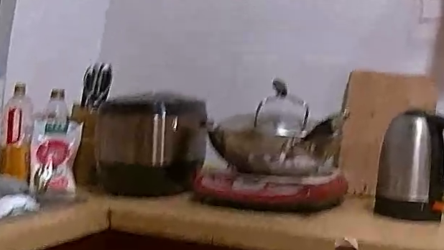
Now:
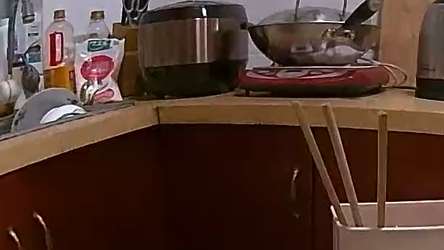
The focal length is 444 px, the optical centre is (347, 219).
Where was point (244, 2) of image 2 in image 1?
[206, 96]
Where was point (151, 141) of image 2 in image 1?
[100, 248]
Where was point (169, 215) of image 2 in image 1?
out of view
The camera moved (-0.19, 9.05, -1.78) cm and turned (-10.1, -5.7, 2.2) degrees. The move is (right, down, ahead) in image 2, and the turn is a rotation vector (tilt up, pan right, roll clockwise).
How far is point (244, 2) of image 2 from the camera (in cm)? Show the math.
Match in image 1: (206, 96)
Lens distortion: too large to triangulate
Estimated depth ≈ 132.3 cm
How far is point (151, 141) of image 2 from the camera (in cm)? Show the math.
Match in image 1: (100, 248)
Lens distortion: too large to triangulate
Estimated depth ≈ 87.9 cm
